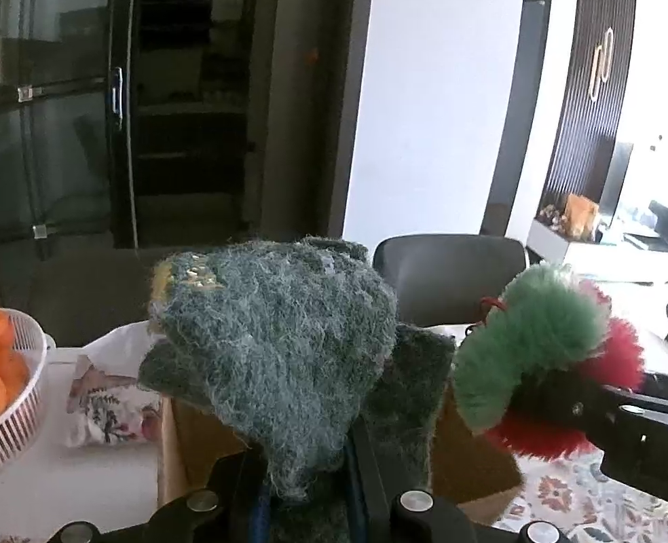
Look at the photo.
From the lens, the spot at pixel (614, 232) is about 8.5 feet away.
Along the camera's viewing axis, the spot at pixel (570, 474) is 1.4 feet out.
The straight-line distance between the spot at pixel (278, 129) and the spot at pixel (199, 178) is 1.3 feet.
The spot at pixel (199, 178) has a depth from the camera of 4.8 feet.
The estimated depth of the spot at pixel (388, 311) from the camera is 0.3 feet.
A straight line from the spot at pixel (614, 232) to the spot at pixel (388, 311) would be 10.7 feet long.
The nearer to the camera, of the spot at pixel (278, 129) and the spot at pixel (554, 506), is the spot at pixel (554, 506).
